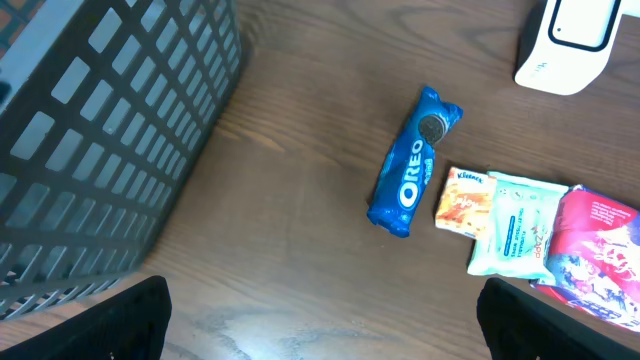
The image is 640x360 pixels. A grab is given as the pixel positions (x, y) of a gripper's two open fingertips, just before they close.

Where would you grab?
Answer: [[394, 130], [433, 182]]

